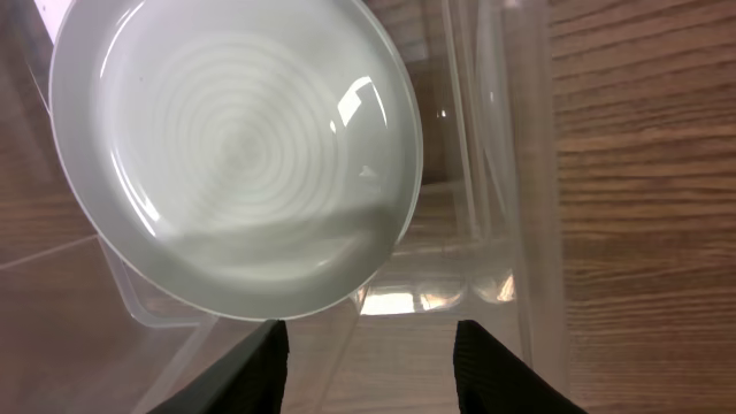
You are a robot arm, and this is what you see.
Along the tool axis, the plate at (236, 114) sits beyond the tool tip by 13.0 cm.
The gripper, to aim squarely at the plate at (236, 114), must move in the image up.
The lateral move that lines the hand up with the plate at (236, 114) is 7.0 cm left.
